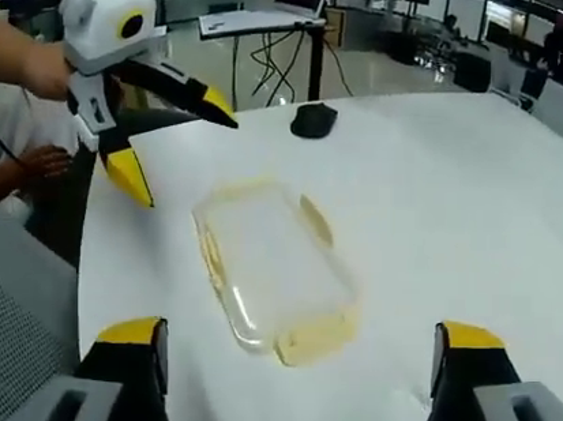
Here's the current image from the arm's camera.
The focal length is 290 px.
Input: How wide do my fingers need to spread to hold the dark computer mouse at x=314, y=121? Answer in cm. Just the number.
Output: 5.9
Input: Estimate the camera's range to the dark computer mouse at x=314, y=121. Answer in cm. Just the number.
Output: 43.0
